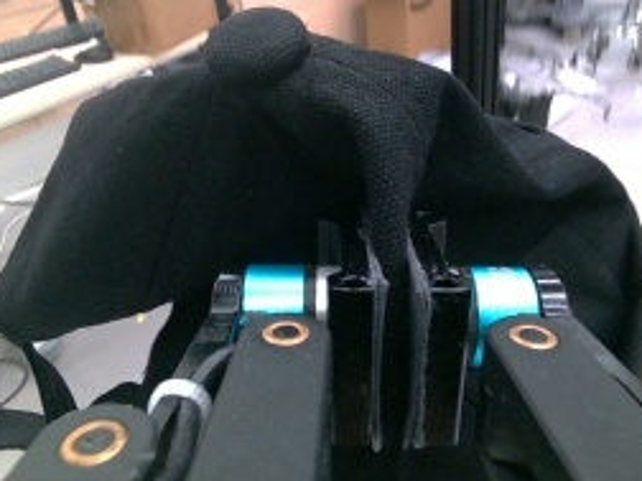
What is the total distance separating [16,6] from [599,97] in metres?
2.370

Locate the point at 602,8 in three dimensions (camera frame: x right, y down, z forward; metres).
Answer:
(1.641, -1.352, 3.141)

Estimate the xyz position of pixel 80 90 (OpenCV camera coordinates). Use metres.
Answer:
(-0.520, -0.325, 1.177)

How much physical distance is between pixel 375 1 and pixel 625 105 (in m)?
1.274

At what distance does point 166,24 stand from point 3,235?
1134 mm

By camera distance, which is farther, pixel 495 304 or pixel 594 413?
pixel 495 304

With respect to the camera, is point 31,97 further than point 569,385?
Yes

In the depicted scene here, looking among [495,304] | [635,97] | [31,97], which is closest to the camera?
[495,304]

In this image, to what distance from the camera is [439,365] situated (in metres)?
0.082

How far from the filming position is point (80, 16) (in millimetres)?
1613

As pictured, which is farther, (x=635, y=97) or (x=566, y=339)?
(x=635, y=97)

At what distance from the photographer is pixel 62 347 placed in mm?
1428

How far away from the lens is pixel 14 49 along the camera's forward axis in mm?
1413

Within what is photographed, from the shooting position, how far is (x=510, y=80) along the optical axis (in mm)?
2599

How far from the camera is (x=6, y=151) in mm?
1511

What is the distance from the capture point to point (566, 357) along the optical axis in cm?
6.7

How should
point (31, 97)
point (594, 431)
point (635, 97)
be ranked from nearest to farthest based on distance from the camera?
point (594, 431)
point (31, 97)
point (635, 97)

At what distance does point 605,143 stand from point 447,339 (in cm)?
230.2

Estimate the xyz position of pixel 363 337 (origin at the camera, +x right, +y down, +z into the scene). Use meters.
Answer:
(0.006, 0.014, 0.081)

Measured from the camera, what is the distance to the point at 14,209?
2110 millimetres

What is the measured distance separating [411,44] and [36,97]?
2.025m

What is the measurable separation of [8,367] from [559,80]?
2474mm

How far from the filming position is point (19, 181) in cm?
157.0
